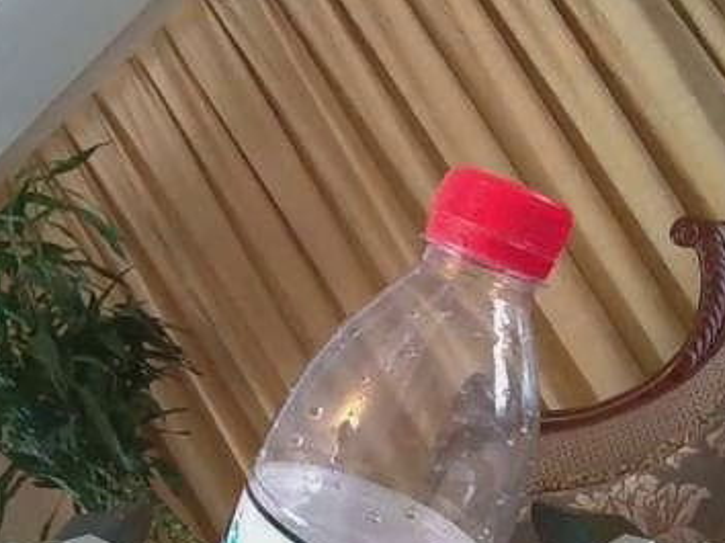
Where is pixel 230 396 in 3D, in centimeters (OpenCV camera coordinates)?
(-46.0, 43.5, 274.9)

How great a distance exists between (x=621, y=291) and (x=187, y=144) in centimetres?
145.0

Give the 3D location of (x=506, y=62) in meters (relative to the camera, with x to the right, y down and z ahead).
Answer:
(0.391, -0.569, 2.273)

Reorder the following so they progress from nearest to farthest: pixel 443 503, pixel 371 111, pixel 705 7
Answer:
pixel 443 503
pixel 705 7
pixel 371 111

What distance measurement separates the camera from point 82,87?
2.748 meters

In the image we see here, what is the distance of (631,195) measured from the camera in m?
2.176

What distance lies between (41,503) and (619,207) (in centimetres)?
219.4

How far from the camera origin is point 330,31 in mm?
2458

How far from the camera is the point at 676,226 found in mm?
1701

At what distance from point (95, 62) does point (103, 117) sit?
0.735 ft

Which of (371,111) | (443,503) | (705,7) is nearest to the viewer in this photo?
(443,503)

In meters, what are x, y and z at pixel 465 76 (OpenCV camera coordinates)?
(0.286, -0.543, 2.321)

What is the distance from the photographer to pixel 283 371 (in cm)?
262.4

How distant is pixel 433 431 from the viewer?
0.173 metres

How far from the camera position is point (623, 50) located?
6.993 ft

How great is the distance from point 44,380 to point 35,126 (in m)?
1.099

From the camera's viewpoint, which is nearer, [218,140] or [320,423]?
[320,423]

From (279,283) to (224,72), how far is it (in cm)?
70.1

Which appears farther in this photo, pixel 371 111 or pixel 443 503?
pixel 371 111

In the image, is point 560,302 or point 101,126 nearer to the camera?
point 560,302

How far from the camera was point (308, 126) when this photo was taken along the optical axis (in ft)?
8.267

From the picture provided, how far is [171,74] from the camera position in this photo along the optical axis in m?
2.679

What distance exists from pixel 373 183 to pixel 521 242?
2.300 m
